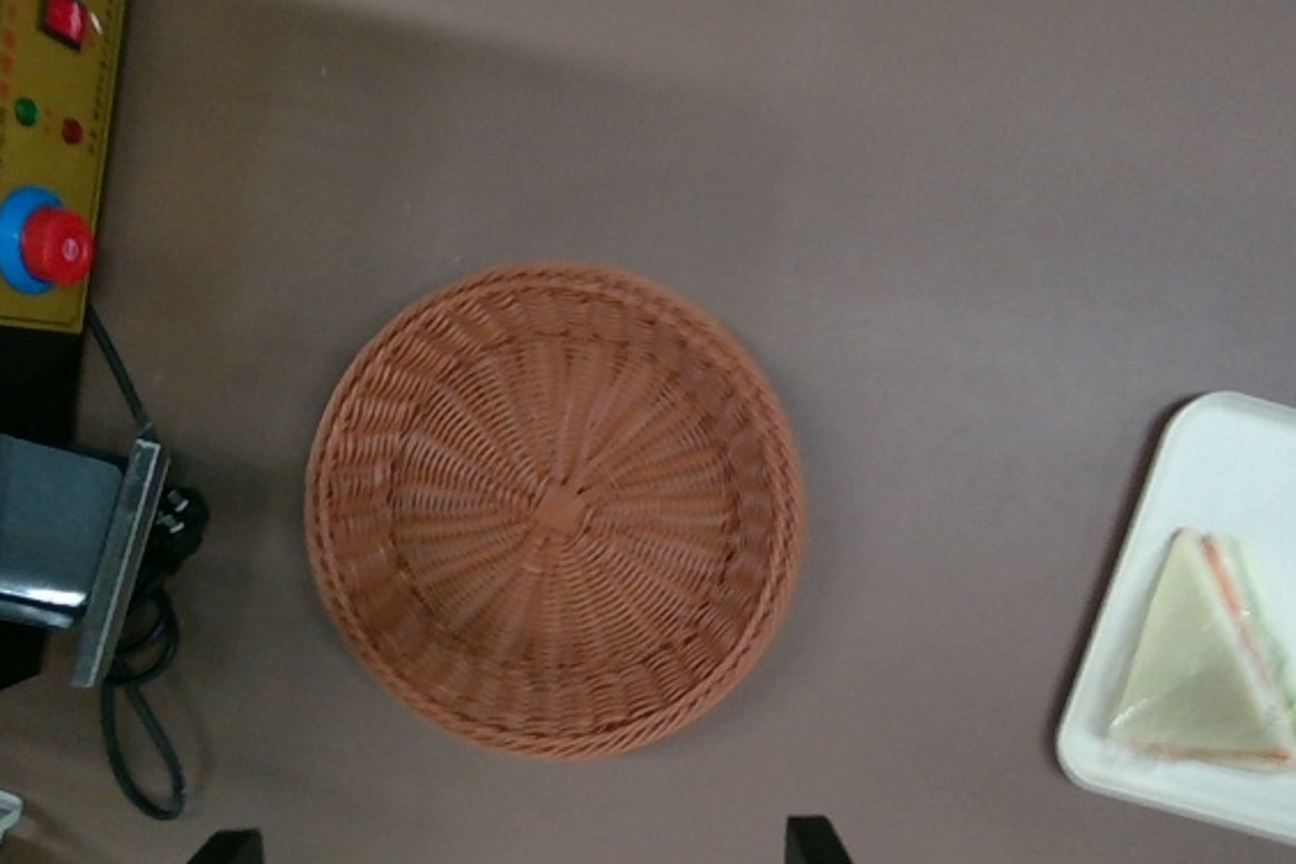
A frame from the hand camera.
Question: Suppose the image is mirrored across its horizontal midline. Is the sandwich then right or left of centre?
Answer: right

Question: To drag the sandwich away from the centre of the photo, which way should it be pulled, left or right?
Answer: right

Question: To centre the tray @ 1260,472 in a zoomed-in view, which direction should the image itself be dragged, right or left?
Answer: left

Question: After a pan to centre the tray @ 1260,472 that stops halfway, on which side of centre does the tray @ 1260,472 remain, left or right?
Answer: right

